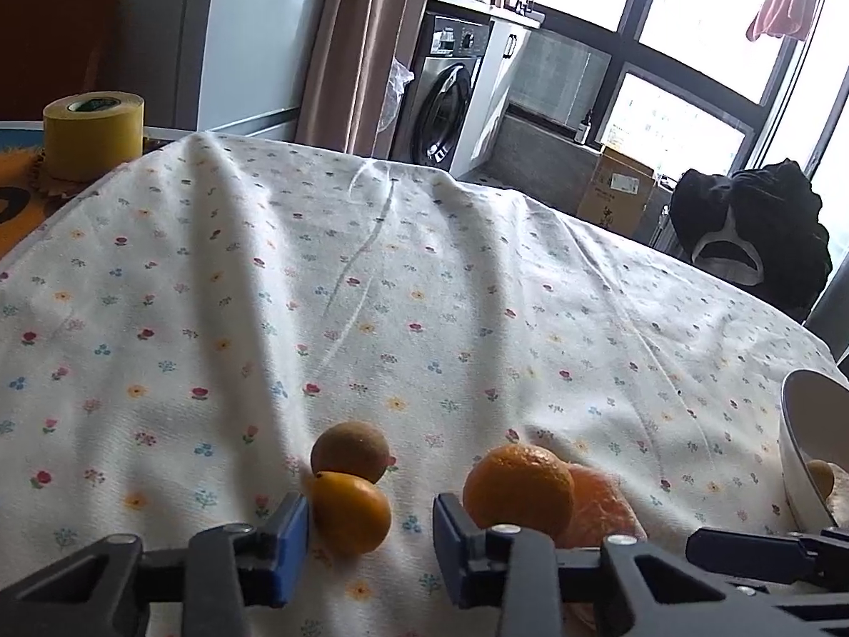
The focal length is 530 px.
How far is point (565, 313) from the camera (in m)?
0.317
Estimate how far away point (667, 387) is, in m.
0.287
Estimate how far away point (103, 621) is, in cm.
6.2
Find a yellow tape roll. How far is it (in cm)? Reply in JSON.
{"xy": [91, 133], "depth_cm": 30.5}
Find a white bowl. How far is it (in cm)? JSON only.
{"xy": [825, 423], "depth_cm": 27.7}
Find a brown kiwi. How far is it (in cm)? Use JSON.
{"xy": [353, 449], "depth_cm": 17.6}
